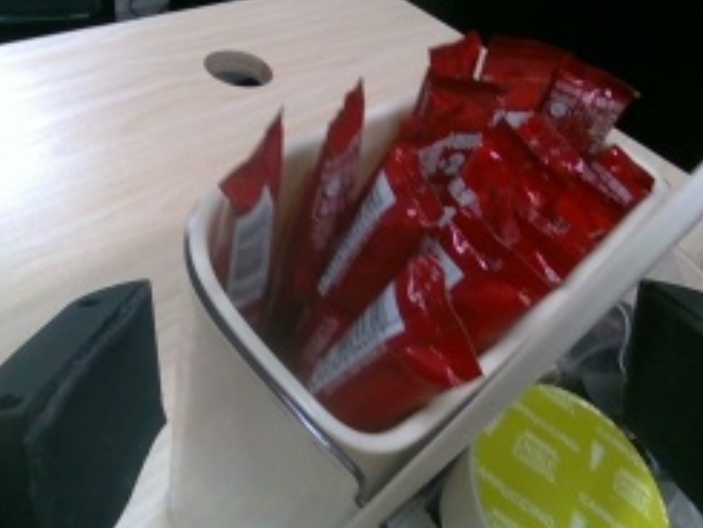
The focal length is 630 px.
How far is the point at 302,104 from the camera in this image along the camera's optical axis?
43.5 cm

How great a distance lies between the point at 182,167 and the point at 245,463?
0.25m

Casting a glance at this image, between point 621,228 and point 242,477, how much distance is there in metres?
0.13

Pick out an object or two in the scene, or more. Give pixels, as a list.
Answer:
- slanted white divider [641, 256]

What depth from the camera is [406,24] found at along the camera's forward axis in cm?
57.7

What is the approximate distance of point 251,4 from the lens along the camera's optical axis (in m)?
0.52

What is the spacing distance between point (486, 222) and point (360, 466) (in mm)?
67

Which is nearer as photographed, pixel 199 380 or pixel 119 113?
pixel 199 380

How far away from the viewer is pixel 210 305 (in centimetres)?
12.2

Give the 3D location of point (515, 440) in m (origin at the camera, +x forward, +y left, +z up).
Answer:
(0.141, -0.037, -0.040)

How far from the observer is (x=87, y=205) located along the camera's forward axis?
0.31 meters

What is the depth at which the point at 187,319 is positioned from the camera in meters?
0.14

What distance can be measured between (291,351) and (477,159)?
0.07m

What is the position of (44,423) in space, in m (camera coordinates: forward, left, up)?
(0.063, 0.032, -0.017)

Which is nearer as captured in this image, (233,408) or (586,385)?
(233,408)

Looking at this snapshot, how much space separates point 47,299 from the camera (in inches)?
10.59

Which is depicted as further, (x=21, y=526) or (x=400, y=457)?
(x=400, y=457)

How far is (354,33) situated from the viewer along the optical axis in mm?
535
